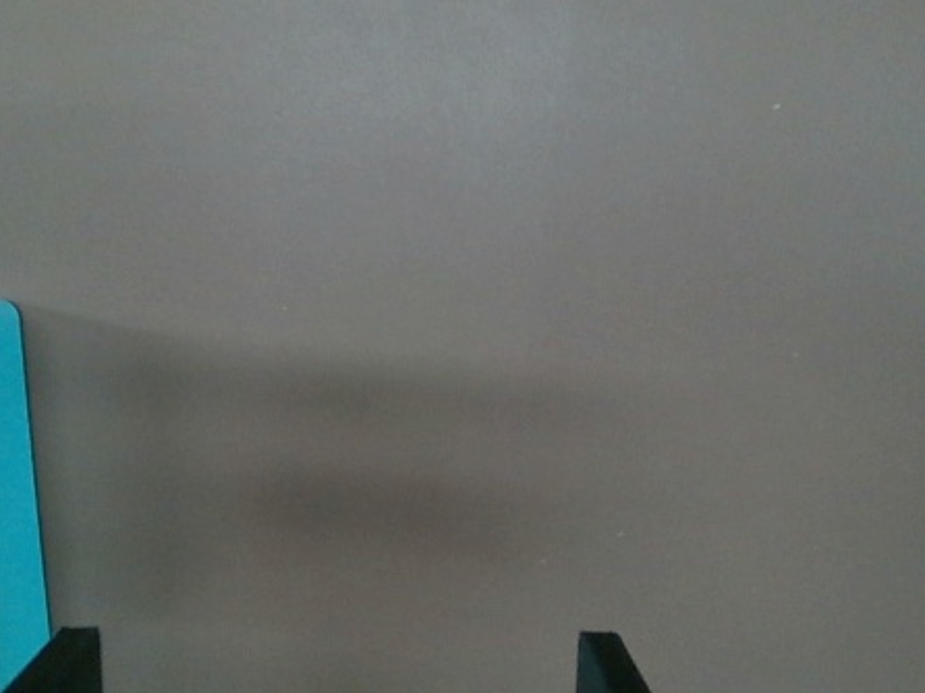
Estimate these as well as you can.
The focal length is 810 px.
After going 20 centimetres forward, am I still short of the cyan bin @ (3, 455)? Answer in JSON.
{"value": true}
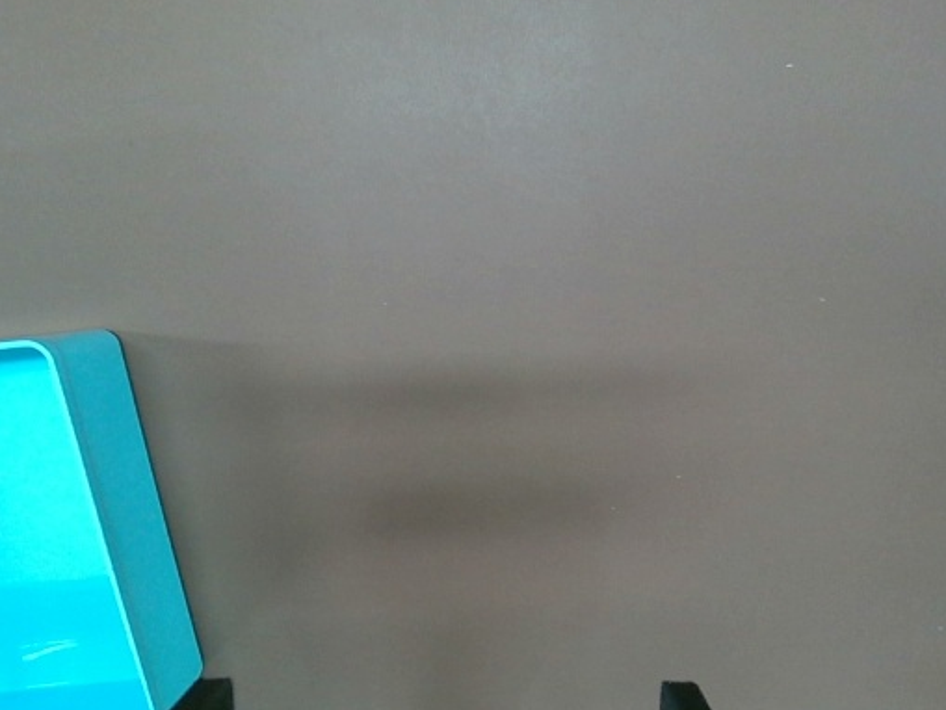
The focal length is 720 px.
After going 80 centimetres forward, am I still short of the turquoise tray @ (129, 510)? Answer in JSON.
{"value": false}
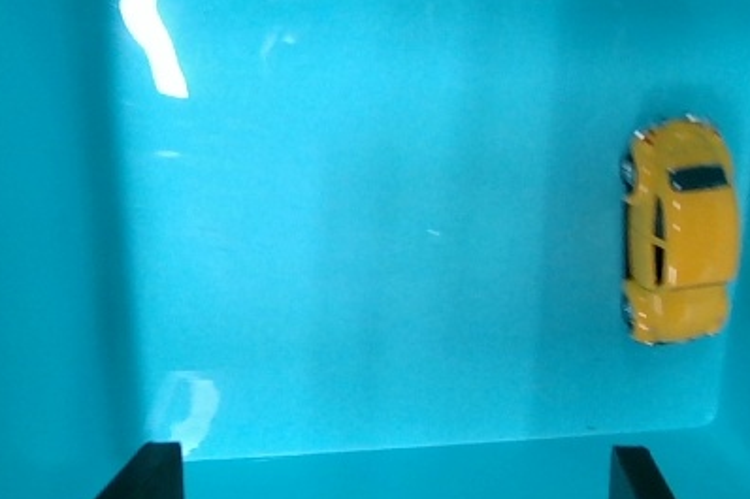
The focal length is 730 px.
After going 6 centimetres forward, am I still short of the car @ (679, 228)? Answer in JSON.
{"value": true}
